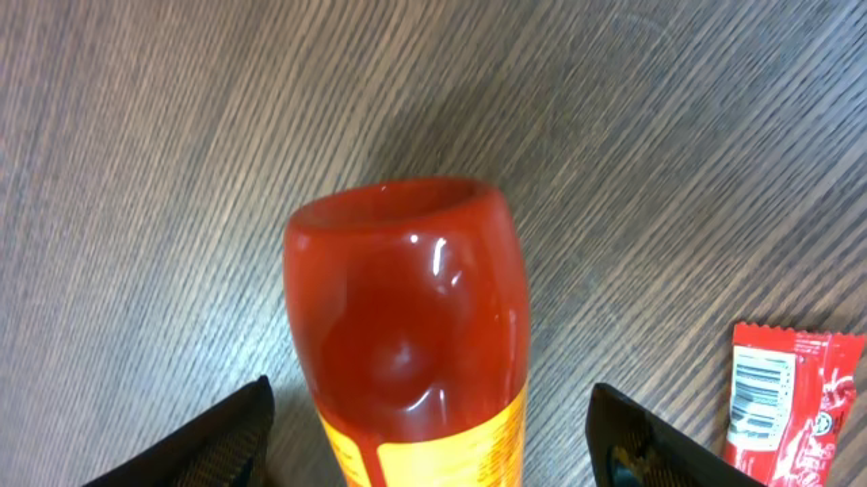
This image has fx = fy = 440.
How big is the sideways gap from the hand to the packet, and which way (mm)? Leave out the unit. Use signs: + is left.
-111
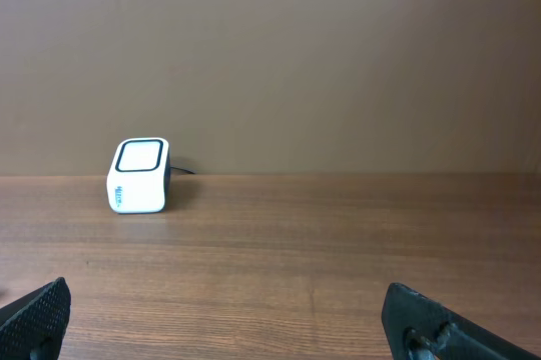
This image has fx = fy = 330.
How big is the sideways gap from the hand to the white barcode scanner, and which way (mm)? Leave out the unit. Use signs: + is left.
140
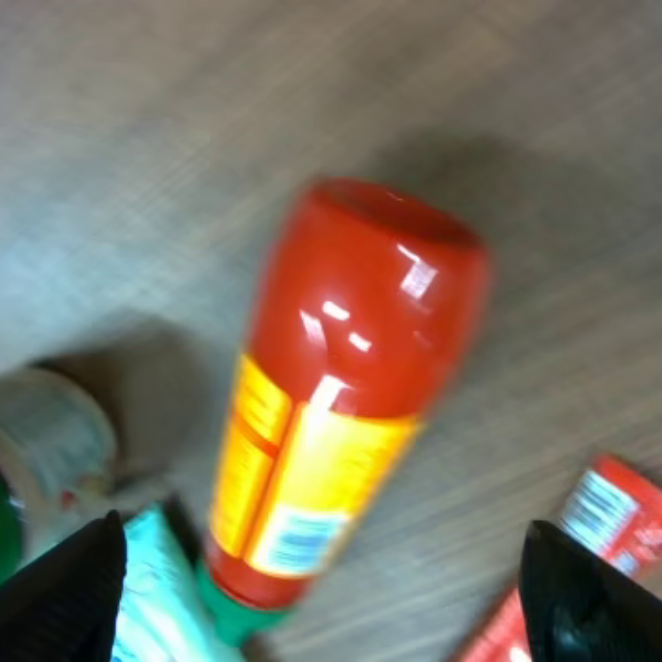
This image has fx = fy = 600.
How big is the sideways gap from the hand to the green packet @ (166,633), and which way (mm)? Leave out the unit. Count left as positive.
64
